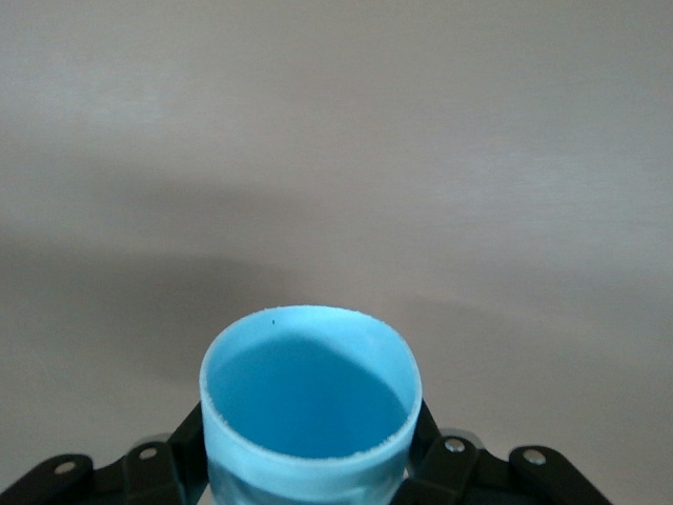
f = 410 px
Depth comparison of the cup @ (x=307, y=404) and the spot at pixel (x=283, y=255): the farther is the spot at pixel (x=283, y=255).
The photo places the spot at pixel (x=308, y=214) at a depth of 28.3 cm.
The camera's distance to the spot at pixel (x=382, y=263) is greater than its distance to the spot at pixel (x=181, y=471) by 17.4 cm.
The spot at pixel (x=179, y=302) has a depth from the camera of 29.9 cm.
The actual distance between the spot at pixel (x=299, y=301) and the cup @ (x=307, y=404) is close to 12.2 cm.
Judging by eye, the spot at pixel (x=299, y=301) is 29.3 cm from the camera.
